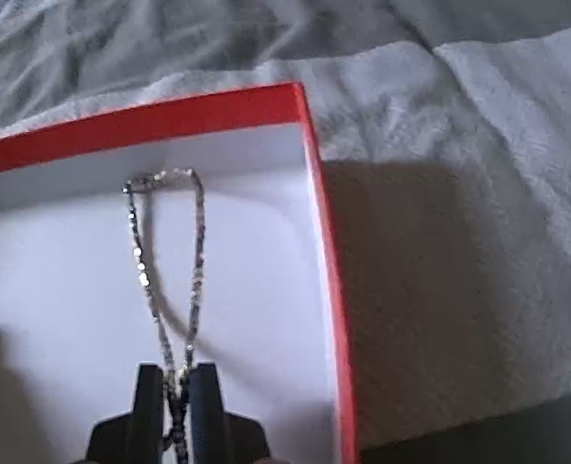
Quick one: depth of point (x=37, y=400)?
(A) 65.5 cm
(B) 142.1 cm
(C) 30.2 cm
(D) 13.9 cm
(D) 13.9 cm
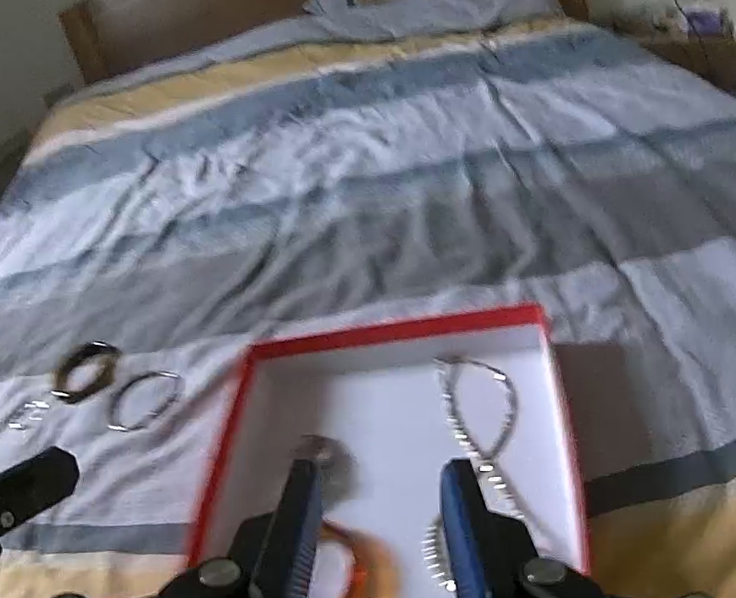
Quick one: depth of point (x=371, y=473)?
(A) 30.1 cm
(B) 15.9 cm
(A) 30.1 cm
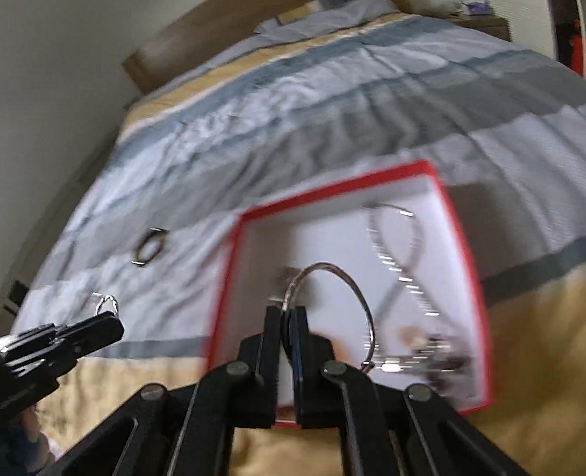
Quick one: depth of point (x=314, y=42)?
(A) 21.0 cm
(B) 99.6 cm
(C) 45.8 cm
(B) 99.6 cm
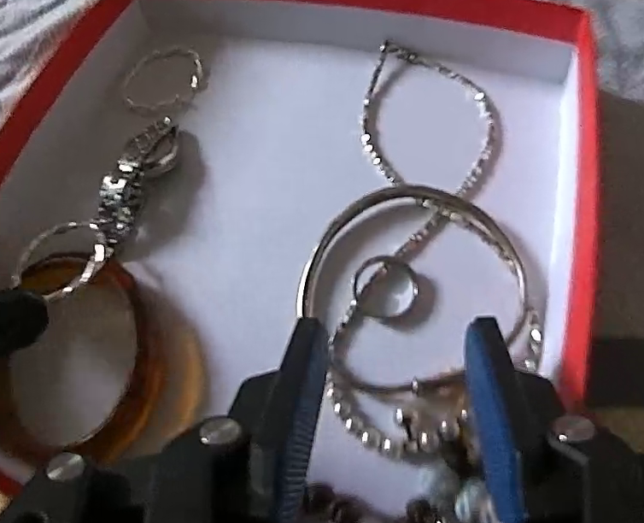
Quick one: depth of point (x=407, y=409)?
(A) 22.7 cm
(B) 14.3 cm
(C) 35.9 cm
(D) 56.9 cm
(B) 14.3 cm
